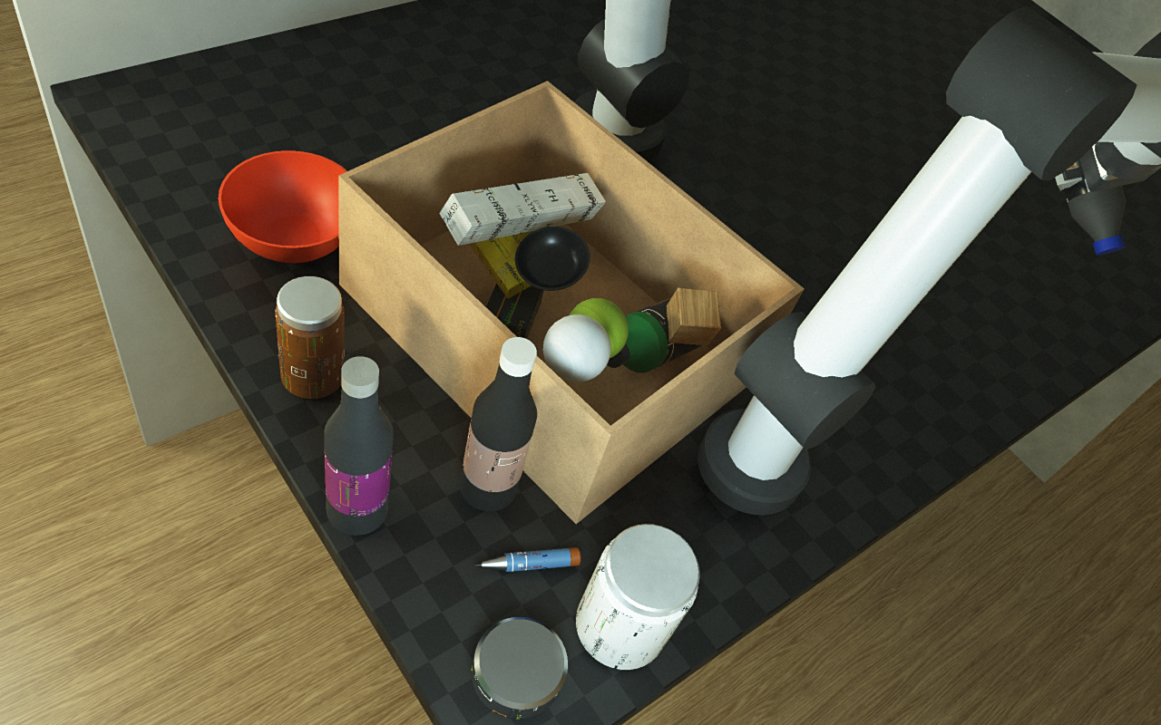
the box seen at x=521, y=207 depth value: 108.2 centimetres
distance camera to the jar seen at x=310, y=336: 95.9 centimetres
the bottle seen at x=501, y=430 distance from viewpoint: 89.4 centimetres
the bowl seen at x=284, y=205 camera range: 119.5 centimetres
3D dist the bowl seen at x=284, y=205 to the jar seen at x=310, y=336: 30.3 centimetres
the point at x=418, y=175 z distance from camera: 110.4 centimetres
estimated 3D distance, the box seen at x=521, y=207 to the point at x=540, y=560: 38.2 centimetres
